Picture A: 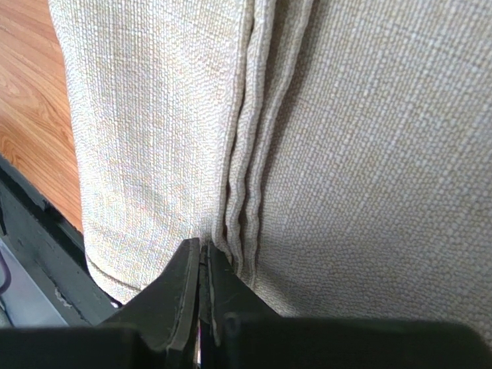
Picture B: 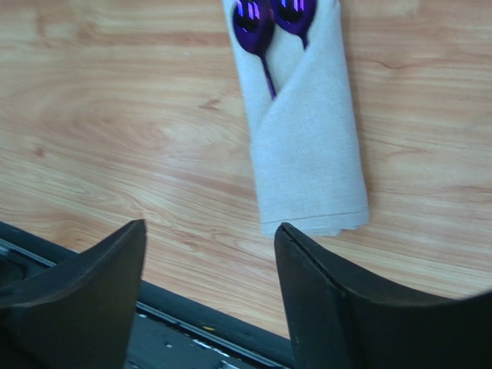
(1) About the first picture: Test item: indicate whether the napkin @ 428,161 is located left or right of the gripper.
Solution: right
